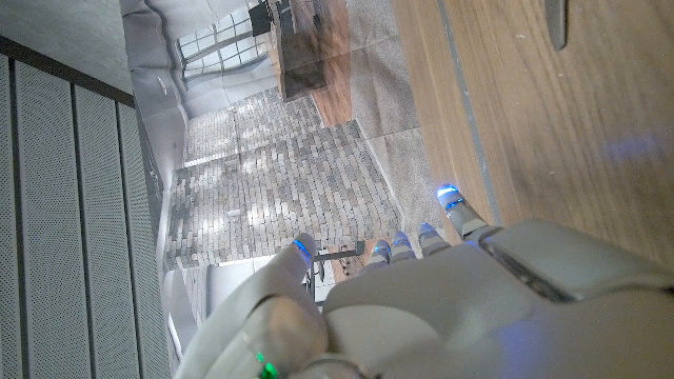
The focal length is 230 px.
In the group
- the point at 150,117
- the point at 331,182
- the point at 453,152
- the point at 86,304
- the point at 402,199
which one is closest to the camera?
the point at 453,152

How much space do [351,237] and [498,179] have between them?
39.9cm

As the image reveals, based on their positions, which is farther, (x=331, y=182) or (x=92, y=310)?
(x=92, y=310)

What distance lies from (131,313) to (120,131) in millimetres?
965

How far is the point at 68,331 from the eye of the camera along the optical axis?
1020mm

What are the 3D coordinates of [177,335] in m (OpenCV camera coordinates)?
(-0.480, 0.368, 0.697)

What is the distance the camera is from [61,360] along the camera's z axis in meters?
0.983

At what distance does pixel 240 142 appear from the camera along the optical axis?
0.664 m

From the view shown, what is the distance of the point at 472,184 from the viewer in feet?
0.915

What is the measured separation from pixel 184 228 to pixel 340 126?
541mm

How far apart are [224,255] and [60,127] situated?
1.204m

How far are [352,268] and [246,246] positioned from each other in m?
0.301

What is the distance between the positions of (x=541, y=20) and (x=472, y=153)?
14.3cm

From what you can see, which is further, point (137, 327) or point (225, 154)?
point (137, 327)

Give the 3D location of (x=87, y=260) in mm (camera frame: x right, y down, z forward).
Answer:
(-1211, 264, 1130)

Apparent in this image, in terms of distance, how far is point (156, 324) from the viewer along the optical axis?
1.371 metres

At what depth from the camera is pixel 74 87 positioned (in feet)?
3.952

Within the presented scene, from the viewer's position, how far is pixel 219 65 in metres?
0.683

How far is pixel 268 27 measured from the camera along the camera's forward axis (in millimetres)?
655

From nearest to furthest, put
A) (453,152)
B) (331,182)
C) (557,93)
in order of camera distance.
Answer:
(557,93)
(453,152)
(331,182)

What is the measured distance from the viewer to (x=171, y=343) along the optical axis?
0.702 meters

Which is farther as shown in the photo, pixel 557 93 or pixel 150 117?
pixel 150 117

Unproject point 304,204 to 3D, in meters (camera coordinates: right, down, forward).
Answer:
(-0.088, 0.008, 0.615)
